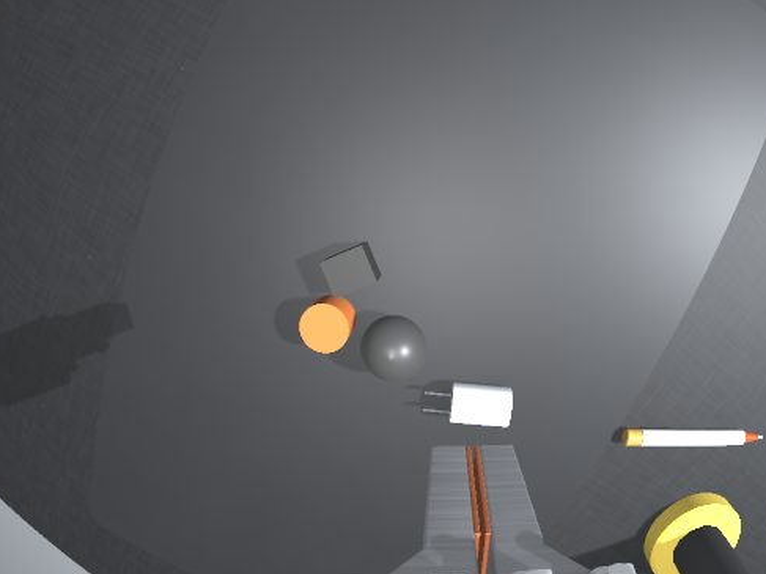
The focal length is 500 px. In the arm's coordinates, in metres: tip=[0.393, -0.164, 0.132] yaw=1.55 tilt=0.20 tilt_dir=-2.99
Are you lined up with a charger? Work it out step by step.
Charger: at (475, 404)
Spot straight below the gripper: (452, 284)
Offset right in the picture ~ 0.016 m
Offset up in the picture ~ -0.075 m
Picture right, in the arm's axes = (cos(yaw), sin(yaw)) = (cos(1.55), sin(1.55)) = (0.021, 1.000)
Picture up, in the arm's axes = (-sin(yaw), cos(yaw)) = (-1.000, 0.021)
Move = offset right * picture right + offset up * picture up = 0.016 * (0.021, 1.000) + (-0.075) * (-1.000, 0.021) = (0.075, 0.014) m
Target = tip + move = (0.393, -0.164) + (0.075, 0.014) = (0.468, -0.150) m
Length of the move = sqrt(0.075**2 + 0.014**2) = 0.076 m
Lined up (within 0.02 m)? 0.076 >= 0.02, so no
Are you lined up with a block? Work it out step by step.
Block: at (351, 269)
Spot straight below the gripper: (452, 284)
Offset right in the picture ~ -0.062 m
Offset up in the picture ~ 0.014 m
Picture right, in the arm's axes = (cos(yaw), sin(yaw)) = (cos(1.55), sin(1.55)) = (0.021, 1.000)
Picture up, in the arm's axes = (-sin(yaw), cos(yaw)) = (-1.000, 0.021)
Move = offset right * picture right + offset up * picture up = -0.062 * (0.021, 1.000) + 0.014 * (-1.000, 0.021) = (-0.015, -0.062) m
Target = tip + move = (0.393, -0.164) + (-0.015, -0.062) = (0.378, -0.226) m
Length of the move = sqrt((-0.015)**2 + (-0.062)**2) = 0.064 m
Lined up (within 0.02 m)? 0.064 >= 0.02, so no
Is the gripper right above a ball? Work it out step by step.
Ball: at (394, 348)
Spot straight below the gripper: (452, 284)
Offset right in the picture ~ -0.035 m
Offset up in the picture ~ -0.031 m
Picture right, in the arm's axes = (cos(yaw), sin(yaw)) = (cos(1.55), sin(1.55)) = (0.021, 1.000)
Picture up, in the arm's axes = (-sin(yaw), cos(yaw)) = (-1.000, 0.021)
Move = offset right * picture right + offset up * picture up = -0.035 * (0.021, 1.000) + (-0.031) * (-1.000, 0.021) = (0.030, -0.036) m
Target = tip + move = (0.393, -0.164) + (0.030, -0.036) = (0.423, -0.200) m
Length of the move = sqrt(0.030**2 + (-0.036)**2) = 0.047 m
Lined up (within 0.02 m)? 0.047 >= 0.02, so no
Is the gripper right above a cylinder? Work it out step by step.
Cylinder: at (327, 324)
Spot straight below the gripper: (452, 284)
Offset right in the picture ~ -0.079 m
Offset up in the picture ~ -0.021 m
Picture right, in the arm's axes = (cos(yaw), sin(yaw)) = (cos(1.55), sin(1.55)) = (0.021, 1.000)
Picture up, in the arm's axes = (-sin(yaw), cos(yaw)) = (-1.000, 0.021)
Move = offset right * picture right + offset up * picture up = -0.079 * (0.021, 1.000) + (-0.021) * (-1.000, 0.021) = (0.019, -0.079) m
Target = tip + move = (0.393, -0.164) + (0.019, -0.079) = (0.412, -0.243) m
Length of the move = sqrt(0.019**2 + (-0.079)**2) = 0.081 m
Lined up (within 0.02 m)? 0.081 >= 0.02, so no
